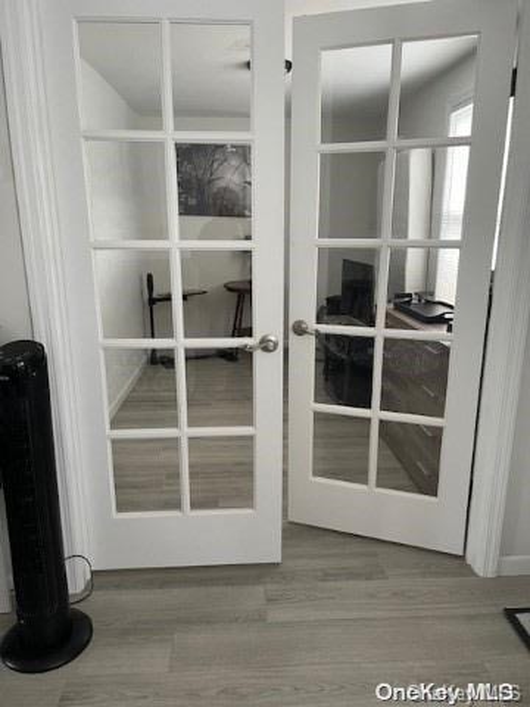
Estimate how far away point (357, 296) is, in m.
1.99
